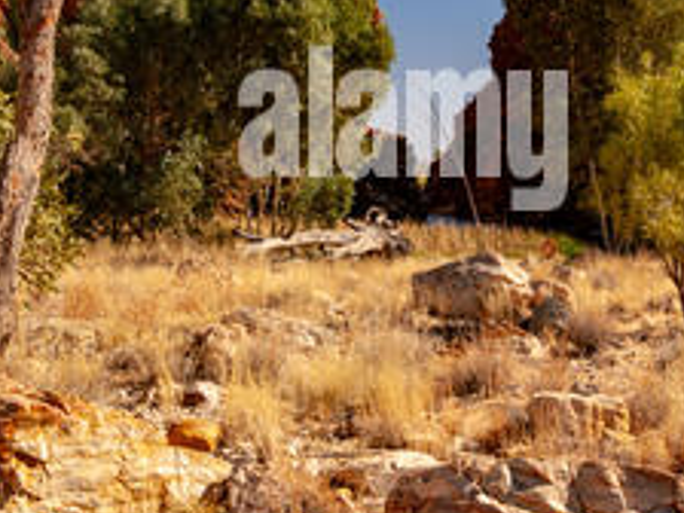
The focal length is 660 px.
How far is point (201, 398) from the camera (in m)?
5.301
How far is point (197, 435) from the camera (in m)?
4.098
